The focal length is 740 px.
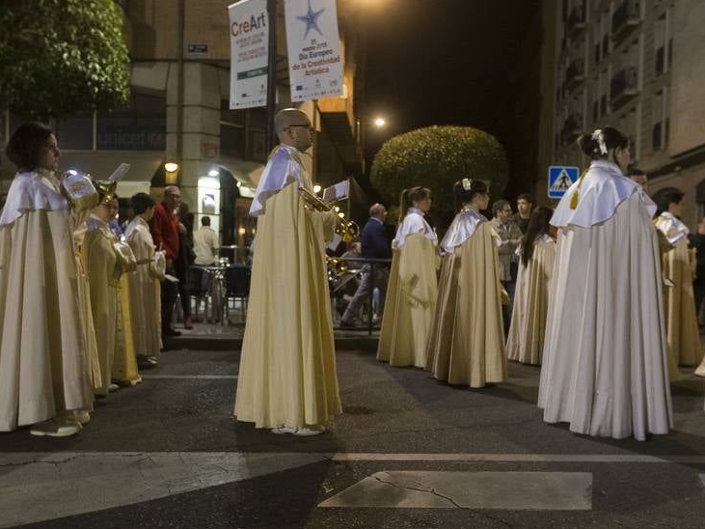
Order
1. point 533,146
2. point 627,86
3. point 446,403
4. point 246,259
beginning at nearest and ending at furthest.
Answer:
point 446,403
point 246,259
point 627,86
point 533,146

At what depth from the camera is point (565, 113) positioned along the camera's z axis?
4915cm

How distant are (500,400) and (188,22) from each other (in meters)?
19.3

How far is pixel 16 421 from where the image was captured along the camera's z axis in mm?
5068

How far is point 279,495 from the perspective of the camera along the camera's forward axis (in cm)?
395

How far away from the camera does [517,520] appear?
3657 mm

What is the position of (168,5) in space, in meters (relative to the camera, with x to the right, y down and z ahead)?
(-5.76, -8.05, 22.94)

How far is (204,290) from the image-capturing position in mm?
13999

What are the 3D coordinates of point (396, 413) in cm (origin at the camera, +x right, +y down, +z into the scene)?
(36, 125, 627)

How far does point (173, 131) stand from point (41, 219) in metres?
18.1

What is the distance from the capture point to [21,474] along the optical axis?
166 inches

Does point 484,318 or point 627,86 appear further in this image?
point 627,86

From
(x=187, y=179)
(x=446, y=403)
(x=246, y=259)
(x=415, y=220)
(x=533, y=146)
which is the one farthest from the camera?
(x=533, y=146)

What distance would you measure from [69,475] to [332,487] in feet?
5.07

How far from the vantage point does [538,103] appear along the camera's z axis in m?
61.9

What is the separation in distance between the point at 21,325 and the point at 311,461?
2.20 m

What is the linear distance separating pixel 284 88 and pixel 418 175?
16.1 metres

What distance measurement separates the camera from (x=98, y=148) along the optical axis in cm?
2242

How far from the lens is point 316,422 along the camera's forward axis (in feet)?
16.9

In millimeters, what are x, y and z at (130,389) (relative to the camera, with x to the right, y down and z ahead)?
(-2219, 1248, 7246)

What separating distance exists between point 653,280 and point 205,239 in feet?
32.5

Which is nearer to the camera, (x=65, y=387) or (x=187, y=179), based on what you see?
(x=65, y=387)

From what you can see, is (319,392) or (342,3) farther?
(342,3)
